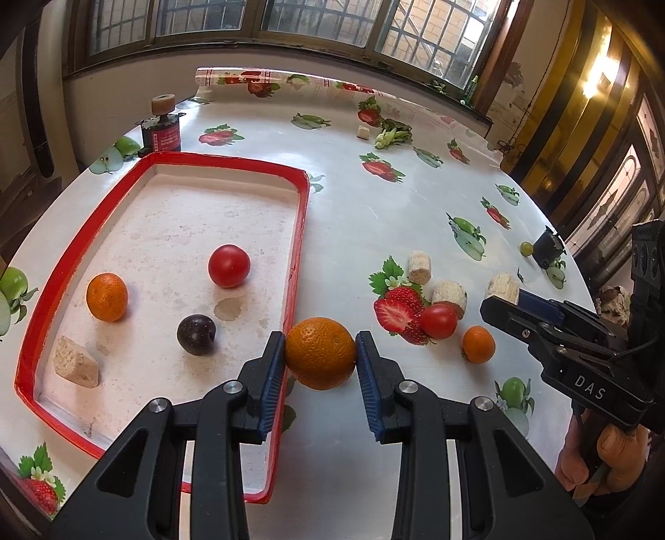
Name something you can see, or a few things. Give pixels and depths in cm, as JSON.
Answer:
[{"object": "red tray", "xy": [300, 232], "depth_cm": 21.2}, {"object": "little orange", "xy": [478, 343], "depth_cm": 18.9}]

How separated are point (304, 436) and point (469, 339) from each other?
0.161m

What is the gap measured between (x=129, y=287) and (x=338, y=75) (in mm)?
1303

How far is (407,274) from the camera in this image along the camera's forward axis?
25.2 centimetres

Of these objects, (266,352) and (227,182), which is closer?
(266,352)

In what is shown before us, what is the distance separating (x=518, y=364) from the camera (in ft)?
0.697

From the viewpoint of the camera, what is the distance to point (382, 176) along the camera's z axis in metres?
0.369

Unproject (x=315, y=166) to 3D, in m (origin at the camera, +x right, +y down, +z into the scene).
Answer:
(-0.005, -0.149, 0.340)

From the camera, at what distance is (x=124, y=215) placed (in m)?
0.212

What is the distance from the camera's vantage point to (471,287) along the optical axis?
266 millimetres

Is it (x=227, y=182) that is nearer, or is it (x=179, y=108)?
(x=227, y=182)

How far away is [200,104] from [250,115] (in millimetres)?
130

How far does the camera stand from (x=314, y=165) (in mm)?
340

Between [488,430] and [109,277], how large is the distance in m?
0.225

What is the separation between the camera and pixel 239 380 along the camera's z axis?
0.084 metres

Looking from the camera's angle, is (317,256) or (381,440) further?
(317,256)

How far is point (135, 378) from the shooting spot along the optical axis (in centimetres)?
13.2

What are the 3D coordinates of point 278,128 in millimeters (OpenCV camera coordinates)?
(-74, -260, 405)
